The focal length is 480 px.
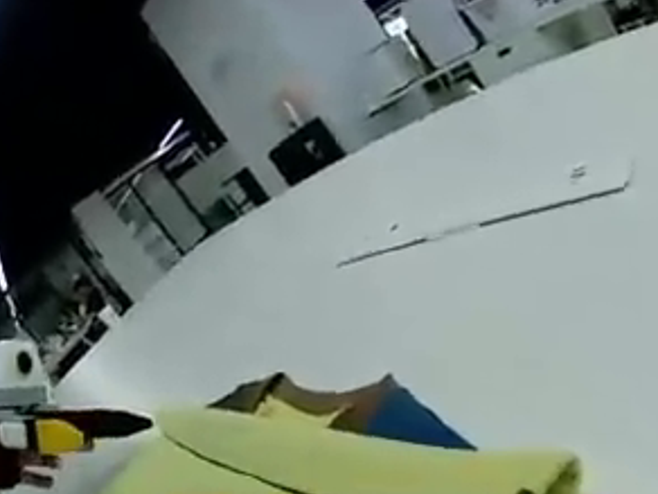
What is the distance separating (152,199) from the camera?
6307mm

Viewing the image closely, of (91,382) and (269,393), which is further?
(91,382)

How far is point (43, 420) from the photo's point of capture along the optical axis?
12.39 inches

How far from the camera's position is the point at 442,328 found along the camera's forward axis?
0.856 ft

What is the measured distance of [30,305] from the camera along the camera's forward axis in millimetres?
5202

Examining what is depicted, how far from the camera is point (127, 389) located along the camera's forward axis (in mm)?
644

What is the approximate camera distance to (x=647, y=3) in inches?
128.44

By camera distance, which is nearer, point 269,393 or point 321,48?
point 269,393

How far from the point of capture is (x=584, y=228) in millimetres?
251

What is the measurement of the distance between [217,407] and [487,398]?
0.768 feet

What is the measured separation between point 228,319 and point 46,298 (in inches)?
233.89

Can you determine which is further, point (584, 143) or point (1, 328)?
point (1, 328)

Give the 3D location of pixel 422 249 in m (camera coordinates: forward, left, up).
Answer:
(0.387, -0.077, -0.002)

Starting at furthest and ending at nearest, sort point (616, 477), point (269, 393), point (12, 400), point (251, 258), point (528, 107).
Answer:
point (251, 258), point (528, 107), point (12, 400), point (269, 393), point (616, 477)

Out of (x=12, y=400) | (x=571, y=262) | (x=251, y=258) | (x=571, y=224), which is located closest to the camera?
(x=571, y=262)

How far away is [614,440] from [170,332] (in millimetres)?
745

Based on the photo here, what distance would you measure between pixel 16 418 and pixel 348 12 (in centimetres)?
327.4

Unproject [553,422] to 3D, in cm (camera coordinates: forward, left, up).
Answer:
(15.3, -8.2, -6.5)

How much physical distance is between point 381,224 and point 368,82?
7.650 feet

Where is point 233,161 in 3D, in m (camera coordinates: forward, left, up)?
(3.527, 0.734, 0.651)

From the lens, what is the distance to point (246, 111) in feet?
10.26

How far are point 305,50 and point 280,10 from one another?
0.33 m

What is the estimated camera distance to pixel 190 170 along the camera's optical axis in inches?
243.47
